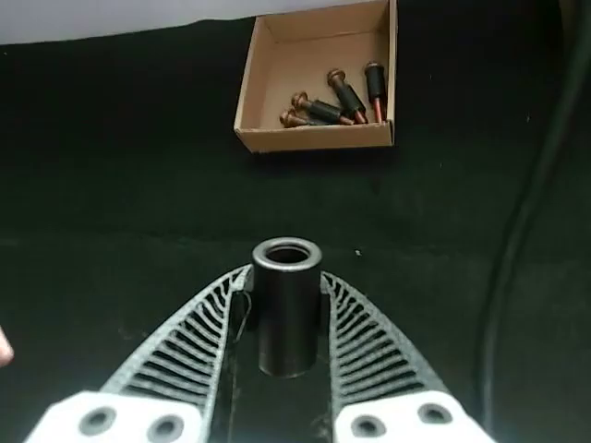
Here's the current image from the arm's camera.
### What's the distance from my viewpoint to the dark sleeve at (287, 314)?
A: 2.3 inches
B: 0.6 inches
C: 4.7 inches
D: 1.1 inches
C: 4.7 inches

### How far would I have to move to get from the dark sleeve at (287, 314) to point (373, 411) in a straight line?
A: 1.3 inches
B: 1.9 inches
B: 1.9 inches

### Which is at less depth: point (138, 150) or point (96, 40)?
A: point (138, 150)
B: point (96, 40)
A: point (138, 150)

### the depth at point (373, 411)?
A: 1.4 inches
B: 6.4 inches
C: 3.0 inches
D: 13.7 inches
C: 3.0 inches

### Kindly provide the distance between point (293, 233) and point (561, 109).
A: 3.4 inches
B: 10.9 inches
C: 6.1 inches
B: 10.9 inches

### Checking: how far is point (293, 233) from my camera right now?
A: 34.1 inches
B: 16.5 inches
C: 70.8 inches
B: 16.5 inches

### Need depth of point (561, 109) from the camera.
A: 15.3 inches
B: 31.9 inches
A: 15.3 inches

